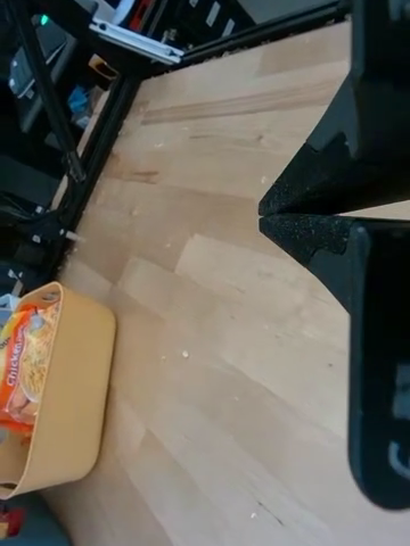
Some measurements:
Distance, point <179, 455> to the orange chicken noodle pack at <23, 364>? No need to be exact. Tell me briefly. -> Around 193 mm, point to point.
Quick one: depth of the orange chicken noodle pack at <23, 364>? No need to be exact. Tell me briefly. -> It's about 393 mm away.
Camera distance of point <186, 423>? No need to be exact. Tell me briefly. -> It's roughly 326 mm from the lens.
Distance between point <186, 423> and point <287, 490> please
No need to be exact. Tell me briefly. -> Estimated: 106 mm.
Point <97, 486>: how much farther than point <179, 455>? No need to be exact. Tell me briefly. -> Point <97, 486> sits 65 mm further back.
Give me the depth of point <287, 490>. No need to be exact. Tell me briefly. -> 247 mm or so.
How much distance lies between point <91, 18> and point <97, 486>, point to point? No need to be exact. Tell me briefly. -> About 649 mm.
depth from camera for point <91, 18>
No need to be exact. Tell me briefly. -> 561 mm.
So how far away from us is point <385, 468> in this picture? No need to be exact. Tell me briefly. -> 37 mm.
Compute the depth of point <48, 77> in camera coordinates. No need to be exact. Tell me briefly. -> It's 548 mm away.
